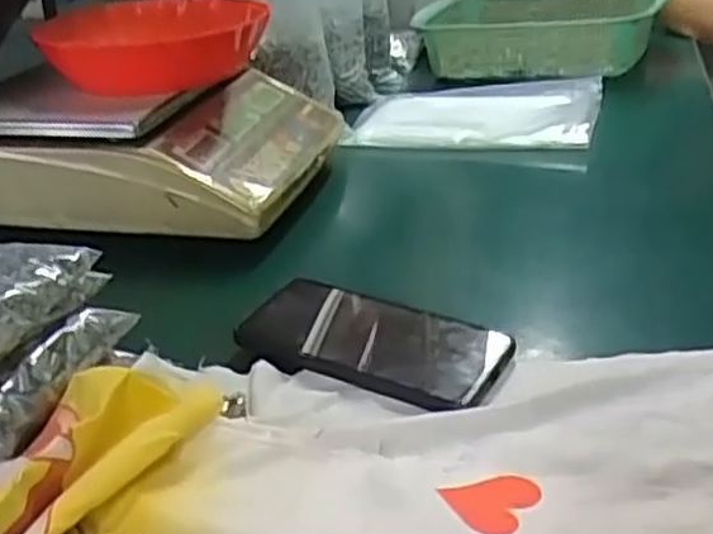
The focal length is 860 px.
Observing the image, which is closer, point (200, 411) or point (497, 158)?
point (200, 411)

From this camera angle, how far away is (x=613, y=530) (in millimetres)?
395

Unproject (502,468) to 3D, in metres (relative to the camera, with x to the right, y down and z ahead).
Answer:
(0.072, 0.101, 0.434)

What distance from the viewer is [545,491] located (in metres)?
0.417

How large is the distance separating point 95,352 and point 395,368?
0.172 metres

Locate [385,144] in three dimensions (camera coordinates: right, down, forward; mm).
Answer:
(30, -128, 905)

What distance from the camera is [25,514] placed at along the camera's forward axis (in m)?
0.386

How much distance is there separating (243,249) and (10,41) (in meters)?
0.562

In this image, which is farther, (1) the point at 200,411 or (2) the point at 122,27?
(2) the point at 122,27

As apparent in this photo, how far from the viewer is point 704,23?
1.125 metres

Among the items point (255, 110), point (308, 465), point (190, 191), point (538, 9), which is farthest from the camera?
point (538, 9)

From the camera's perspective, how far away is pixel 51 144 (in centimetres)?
66.6

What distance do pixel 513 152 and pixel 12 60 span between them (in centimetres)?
64.8

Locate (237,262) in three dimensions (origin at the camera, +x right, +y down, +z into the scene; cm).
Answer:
(-10.0, -0.4, 71.9)

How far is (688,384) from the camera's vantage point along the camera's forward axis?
489 mm

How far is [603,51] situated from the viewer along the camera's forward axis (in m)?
1.018

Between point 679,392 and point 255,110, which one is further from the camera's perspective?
point 255,110

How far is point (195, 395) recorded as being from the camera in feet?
1.570

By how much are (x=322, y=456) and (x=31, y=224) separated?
15.32 inches

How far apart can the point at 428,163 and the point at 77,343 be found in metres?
0.483

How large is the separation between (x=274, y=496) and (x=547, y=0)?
0.947 meters

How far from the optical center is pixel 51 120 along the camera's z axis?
66.0 cm

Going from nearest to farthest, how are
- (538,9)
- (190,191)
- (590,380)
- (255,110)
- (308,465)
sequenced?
(308,465) < (590,380) < (190,191) < (255,110) < (538,9)
